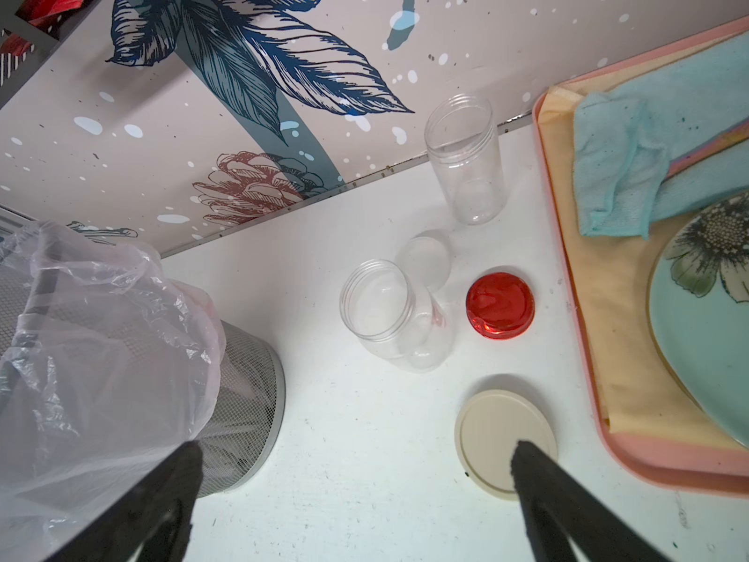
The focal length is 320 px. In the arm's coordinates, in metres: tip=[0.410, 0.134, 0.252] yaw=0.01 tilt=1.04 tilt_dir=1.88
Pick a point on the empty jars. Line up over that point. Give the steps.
Empty jars: at (394, 316)
Where the gripper would land: (476, 463)
Error right in the picture ~ -0.026 m
Error up in the picture ~ 0.090 m
Picture right, in the arm's axes = (cos(yaw), sin(yaw)) = (cos(0.01), sin(0.01)) = (1.000, 0.010)
Picture up, in the arm's axes = (-sin(yaw), cos(yaw)) = (-0.010, 1.000)
Move = error right * picture right + error up * picture up = -0.026 * (1.000, 0.010) + 0.090 * (-0.010, 1.000) = (-0.027, 0.090) m
Target = tip + move = (0.410, 0.134) + (-0.027, 0.090) = (0.383, 0.224) m
Length of the move = sqrt((-0.027)**2 + 0.090**2) = 0.094 m
Lined up to begin with (within 0.02 m)? 0.094 >= 0.02, so no
